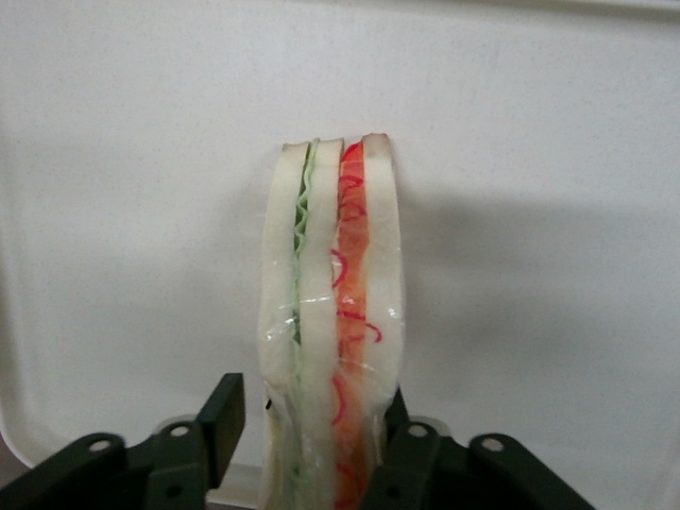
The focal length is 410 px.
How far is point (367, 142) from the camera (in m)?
0.17
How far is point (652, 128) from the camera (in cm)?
16.8
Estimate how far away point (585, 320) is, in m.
0.20
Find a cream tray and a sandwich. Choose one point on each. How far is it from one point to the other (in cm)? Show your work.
Cream tray: pixel (531, 159), depth ~ 17.5 cm
Sandwich: pixel (335, 319), depth ~ 13.9 cm
Difference across the image ~ 10.4 cm
Depth difference = 17.5 - 13.9 = 3.6 cm
Distance = sqrt(difference across the image**2 + depth difference**2) = sqrt(10.4**2 + 3.6**2) = 11.0 cm
